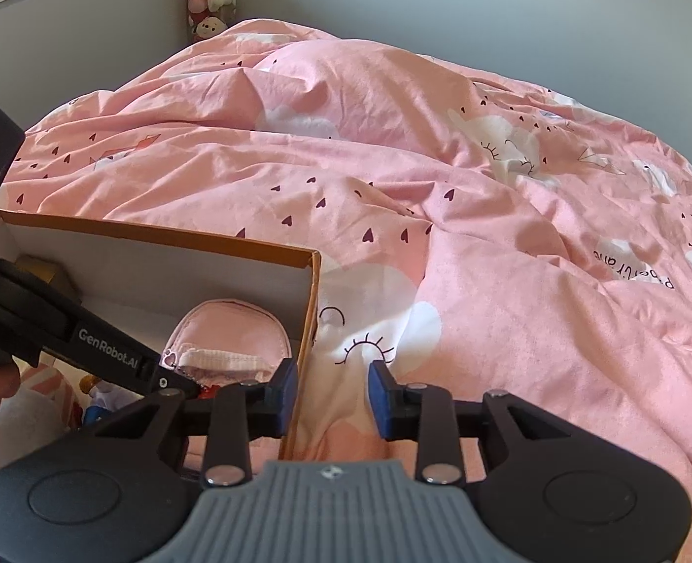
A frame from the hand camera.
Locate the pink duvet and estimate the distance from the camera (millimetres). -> <439, 195>, 384 mm
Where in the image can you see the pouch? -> <232, 333>
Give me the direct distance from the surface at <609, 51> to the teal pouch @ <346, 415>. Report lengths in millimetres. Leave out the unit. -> No teal pouch visible.
